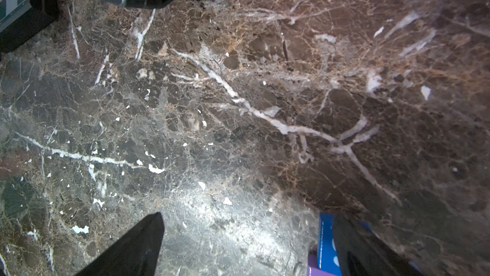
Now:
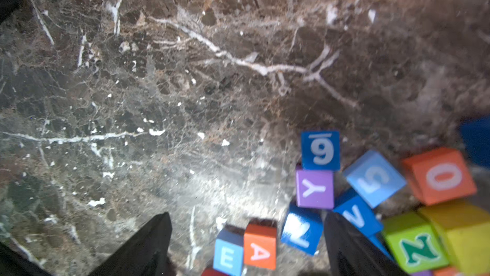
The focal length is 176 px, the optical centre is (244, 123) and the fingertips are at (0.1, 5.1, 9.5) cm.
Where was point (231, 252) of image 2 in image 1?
out of view
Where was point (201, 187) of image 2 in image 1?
[192, 246]
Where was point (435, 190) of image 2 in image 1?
out of view
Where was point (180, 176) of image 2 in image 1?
[171, 226]
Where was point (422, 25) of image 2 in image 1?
out of view
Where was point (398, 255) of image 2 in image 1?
out of view
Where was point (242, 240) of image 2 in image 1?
out of view
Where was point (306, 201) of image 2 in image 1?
out of view
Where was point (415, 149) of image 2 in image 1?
out of view
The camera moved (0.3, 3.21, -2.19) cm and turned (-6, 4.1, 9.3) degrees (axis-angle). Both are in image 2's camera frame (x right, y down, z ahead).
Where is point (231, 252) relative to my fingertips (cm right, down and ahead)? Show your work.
Same point in image 1: out of view, so can't triangulate
Depth by eye ≈ 17.3 cm
Right of the camera ≈ -1.3 cm
Down from the camera ≈ 11.9 cm
From the fingertips = (right, down, depth) - fingertips = (-1.3, 11.9, 17.3) - (0.1, 5.1, 9.5) = (-1.4, 6.8, 7.8) cm
Would closing now pinch that exact spot? no
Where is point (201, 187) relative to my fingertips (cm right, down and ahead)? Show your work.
Same point in image 1: (192, 246)
Lens distortion: small
Corrected for the turn = (192, 246) rotated by (6, -4.1, -9.3) degrees = (200, 230)
Parallax in y = 230 - 187 = 43 px
Pixels from centre = 230 - 123 = 107 px
Depth = (focal length · move down - pixels from centre · move ahead) / parallax = (176 · 3.21 - 107 · (-2.19)) / 43 = (564.96 - (-234.33)) / 43 = 799.29 / 43 = 18.6 cm
Right of the camera ≈ -4.5 cm
Down from the camera ≈ 6.3 cm
From the fingertips = (right, down, depth) - fingertips = (-4.5, 6.3, 18.6) - (0.1, 5.1, 9.5) = (-4.6, 1.2, 9.1) cm
Would closing now pinch that exact spot? no
